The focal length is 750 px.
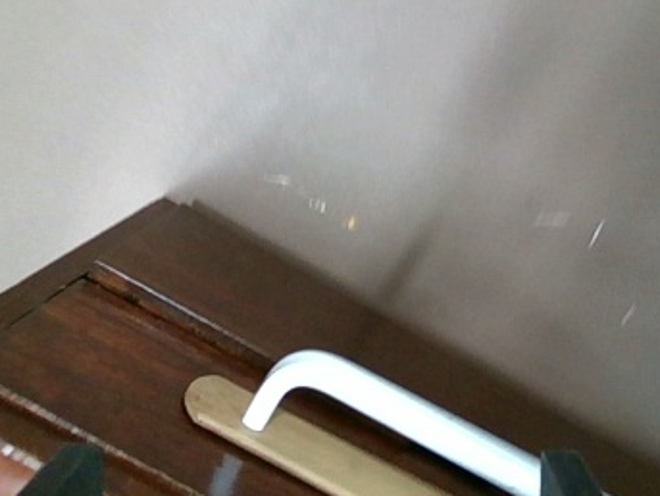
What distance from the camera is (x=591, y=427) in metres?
0.399

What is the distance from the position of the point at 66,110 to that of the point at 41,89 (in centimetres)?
1.7

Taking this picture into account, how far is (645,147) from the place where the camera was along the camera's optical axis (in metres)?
0.358

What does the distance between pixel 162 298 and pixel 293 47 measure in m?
0.148

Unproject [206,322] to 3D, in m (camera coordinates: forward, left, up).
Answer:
(0.290, 0.046, -0.028)

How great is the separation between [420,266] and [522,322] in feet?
0.202

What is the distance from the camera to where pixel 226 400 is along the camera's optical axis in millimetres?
254

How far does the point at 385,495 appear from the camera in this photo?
25.0cm

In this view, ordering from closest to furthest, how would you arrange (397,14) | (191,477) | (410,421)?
(191,477) → (410,421) → (397,14)

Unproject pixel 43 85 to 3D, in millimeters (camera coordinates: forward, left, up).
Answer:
(388, 148, 85)

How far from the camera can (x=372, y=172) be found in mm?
379

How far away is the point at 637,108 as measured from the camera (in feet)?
1.158

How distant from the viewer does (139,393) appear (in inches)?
9.47

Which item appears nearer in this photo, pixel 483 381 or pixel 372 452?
pixel 372 452

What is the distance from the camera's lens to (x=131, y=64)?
379mm

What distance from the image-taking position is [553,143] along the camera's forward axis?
363 millimetres

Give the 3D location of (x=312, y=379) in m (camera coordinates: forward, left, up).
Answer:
(0.242, 0.005, -0.042)

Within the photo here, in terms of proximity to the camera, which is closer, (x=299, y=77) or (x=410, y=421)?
(x=410, y=421)

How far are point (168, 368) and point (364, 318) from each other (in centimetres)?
13.7

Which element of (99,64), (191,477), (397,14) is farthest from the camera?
(99,64)

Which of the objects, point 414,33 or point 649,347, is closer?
point 414,33

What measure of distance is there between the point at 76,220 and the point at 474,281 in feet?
0.704

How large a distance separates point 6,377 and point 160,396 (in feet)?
0.153
